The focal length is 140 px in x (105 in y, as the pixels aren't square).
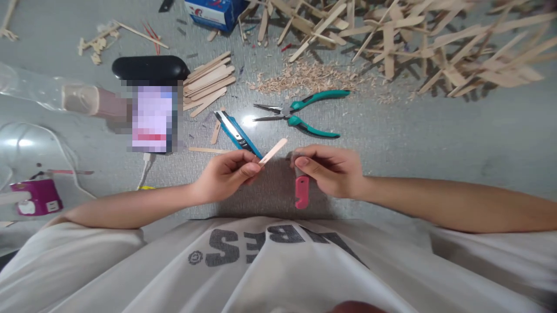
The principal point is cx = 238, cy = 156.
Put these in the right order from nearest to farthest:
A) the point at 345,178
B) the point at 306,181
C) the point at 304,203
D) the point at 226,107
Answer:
the point at 345,178, the point at 306,181, the point at 304,203, the point at 226,107

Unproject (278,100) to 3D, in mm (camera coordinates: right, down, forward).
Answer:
(71, -130, 246)

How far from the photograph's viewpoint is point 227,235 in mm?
206

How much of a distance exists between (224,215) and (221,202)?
0.037 meters

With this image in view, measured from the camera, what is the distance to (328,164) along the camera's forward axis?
18.4cm

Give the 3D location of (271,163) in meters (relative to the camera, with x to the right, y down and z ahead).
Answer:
(0.063, 0.017, 0.262)

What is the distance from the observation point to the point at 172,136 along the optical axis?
0.883 ft

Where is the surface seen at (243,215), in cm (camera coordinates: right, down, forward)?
(1.0, 15.9, 28.5)

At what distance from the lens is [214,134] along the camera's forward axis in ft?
0.867

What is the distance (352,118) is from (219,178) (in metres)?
0.260

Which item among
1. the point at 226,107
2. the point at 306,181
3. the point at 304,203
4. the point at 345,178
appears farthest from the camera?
the point at 226,107

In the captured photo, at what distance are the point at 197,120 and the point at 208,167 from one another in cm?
13.0

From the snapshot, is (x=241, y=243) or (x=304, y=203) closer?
(x=241, y=243)

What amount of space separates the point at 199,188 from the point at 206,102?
19.8 centimetres

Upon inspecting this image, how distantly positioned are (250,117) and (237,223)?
0.244 m

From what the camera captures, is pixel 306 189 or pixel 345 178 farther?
pixel 306 189

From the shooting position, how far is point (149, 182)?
0.963 ft

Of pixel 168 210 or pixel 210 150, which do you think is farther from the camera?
pixel 210 150

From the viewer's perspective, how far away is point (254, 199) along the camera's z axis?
10.89 inches

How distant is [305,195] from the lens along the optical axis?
224mm

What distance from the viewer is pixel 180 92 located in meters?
0.275

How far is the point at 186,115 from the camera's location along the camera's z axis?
0.869ft

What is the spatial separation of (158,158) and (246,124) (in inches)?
7.74
